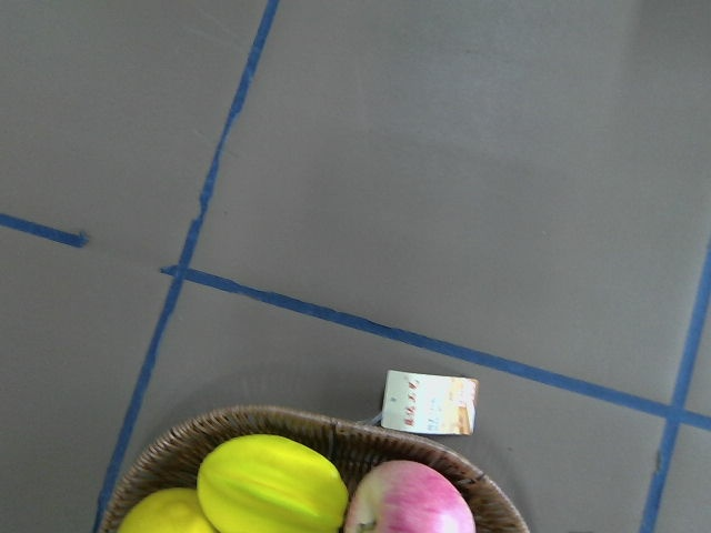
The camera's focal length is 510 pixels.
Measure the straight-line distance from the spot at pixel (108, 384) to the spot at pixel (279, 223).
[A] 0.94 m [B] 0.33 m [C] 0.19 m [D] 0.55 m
[C]
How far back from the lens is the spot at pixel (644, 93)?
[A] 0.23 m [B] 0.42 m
[B]
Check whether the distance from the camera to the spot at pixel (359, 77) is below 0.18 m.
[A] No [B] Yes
[A]
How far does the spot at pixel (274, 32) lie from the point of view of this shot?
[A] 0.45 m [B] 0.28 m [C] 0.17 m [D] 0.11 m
[A]
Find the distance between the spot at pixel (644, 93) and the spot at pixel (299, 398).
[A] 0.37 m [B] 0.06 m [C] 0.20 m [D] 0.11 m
[A]
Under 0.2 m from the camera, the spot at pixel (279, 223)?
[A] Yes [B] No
[B]
